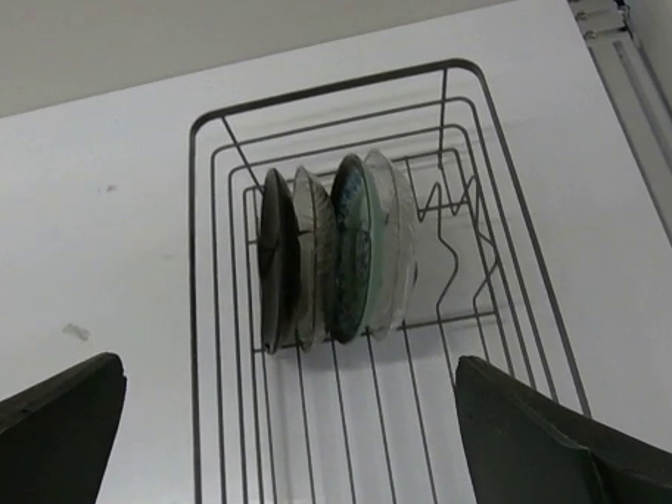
**Locate a blue-green plate with one point. Not visible? Then just say "n/a".**
column 348, row 254

**Find any dividers. Give the pixel, then the depth in cm. Not visible? Then just say "n/a".**
column 451, row 246, 52.5cm

**At which pixel can you see the black plate, and how far away, in cm? Not visible? Then just say "n/a".**
column 277, row 280, 41.0cm

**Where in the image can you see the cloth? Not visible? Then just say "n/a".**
n/a

